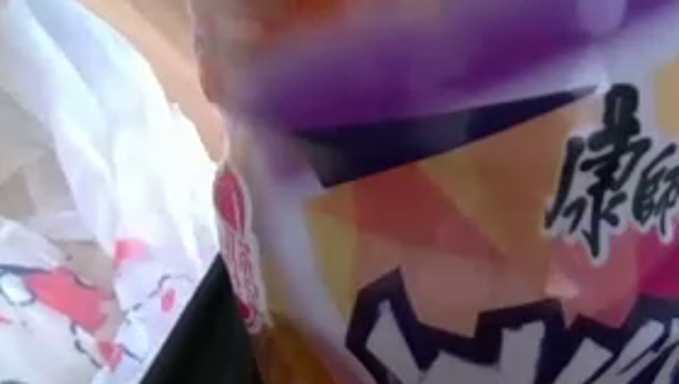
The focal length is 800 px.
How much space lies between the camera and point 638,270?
0.066 m

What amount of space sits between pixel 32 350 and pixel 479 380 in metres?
0.346

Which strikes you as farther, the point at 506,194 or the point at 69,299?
the point at 69,299

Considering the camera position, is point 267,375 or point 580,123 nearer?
point 580,123

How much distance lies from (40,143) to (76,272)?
72 mm

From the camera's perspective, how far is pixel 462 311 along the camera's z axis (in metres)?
0.067

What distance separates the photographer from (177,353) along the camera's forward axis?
9.3cm

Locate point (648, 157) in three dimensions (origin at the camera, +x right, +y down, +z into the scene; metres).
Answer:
(0.024, -0.003, 0.063)

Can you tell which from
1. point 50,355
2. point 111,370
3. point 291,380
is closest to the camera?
point 291,380

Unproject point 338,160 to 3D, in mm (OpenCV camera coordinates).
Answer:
(0, -2, 64)

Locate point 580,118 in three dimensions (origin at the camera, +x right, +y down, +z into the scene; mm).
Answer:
(18, -5, 60)

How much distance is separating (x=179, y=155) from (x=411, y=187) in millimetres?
390

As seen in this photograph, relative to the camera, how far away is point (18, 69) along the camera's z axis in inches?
16.67

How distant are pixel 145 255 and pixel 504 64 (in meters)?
0.385

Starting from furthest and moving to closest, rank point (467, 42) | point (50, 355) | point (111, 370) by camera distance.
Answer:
point (50, 355)
point (111, 370)
point (467, 42)

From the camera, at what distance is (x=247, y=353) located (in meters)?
0.094

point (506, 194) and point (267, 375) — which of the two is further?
point (267, 375)

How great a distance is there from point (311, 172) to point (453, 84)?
14 millimetres

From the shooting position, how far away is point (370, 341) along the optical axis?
0.070m

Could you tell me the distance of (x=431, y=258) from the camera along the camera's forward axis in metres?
0.065

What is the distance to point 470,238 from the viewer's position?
2.51 inches

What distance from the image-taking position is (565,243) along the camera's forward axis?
0.064 meters
